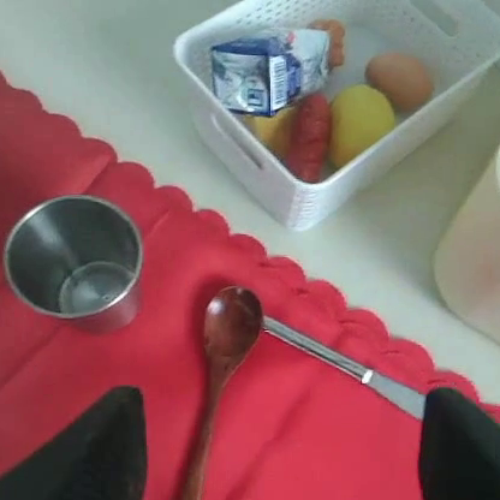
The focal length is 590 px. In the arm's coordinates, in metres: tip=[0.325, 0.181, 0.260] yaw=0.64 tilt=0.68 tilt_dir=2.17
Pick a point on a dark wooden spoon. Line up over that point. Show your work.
Dark wooden spoon: at (233, 311)
Spot straight below the gripper: (259, 451)
Error right in the image: about -0.020 m
Error up in the image: about 0.091 m
Image right, in the arm's axes = (cos(yaw), sin(yaw)) = (cos(0.64), sin(0.64)) = (0.802, 0.597)
Image up, in the arm's axes = (-sin(yaw), cos(yaw)) = (-0.597, 0.802)
Move = error right * image right + error up * image up = -0.020 * (0.802, 0.597) + 0.091 * (-0.597, 0.802) = (-0.070, 0.061) m
Target = tip + move = (0.325, 0.181) + (-0.070, 0.061) = (0.255, 0.242) m
Length of the move = sqrt((-0.070)^2 + 0.061^2) = 0.093 m
Lined up to begin with (within 0.02 m)? 0.093 >= 0.02, so no
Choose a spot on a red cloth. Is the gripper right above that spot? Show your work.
Red cloth: at (314, 492)
Spot straight below the gripper: (259, 451)
Error right in the image: about 0.036 m
Error up in the image: about -0.025 m
Image right, in the arm's axes = (cos(yaw), sin(yaw)) = (cos(0.64), sin(0.64)) = (0.802, 0.597)
Image up, in the arm's axes = (-sin(yaw), cos(yaw)) = (-0.597, 0.802)
Move = error right * image right + error up * image up = 0.036 * (0.802, 0.597) + (-0.025) * (-0.597, 0.802) = (0.044, 0.001) m
Target = tip + move = (0.325, 0.181) + (0.044, 0.001) = (0.369, 0.182) m
Length of the move = sqrt(0.044^2 + 0.001^2) = 0.044 m
Lined up (within 0.02 m)? 0.044 >= 0.02, so no
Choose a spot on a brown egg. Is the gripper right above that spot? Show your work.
Brown egg: at (397, 75)
Spot straight below the gripper: (259, 451)
Error right in the image: about 0.103 m
Error up in the image: about 0.290 m
Image right, in the arm's axes = (cos(yaw), sin(yaw)) = (cos(0.64), sin(0.64)) = (0.802, 0.597)
Image up, in the arm's axes = (-sin(yaw), cos(yaw)) = (-0.597, 0.802)
Move = error right * image right + error up * image up = 0.103 * (0.802, 0.597) + 0.290 * (-0.597, 0.802) = (-0.091, 0.294) m
Target = tip + move = (0.325, 0.181) + (-0.091, 0.294) = (0.234, 0.475) m
Length of the move = sqrt((-0.091)^2 + 0.294^2) = 0.308 m
Lined up (within 0.02 m)? 0.308 >= 0.02, so no
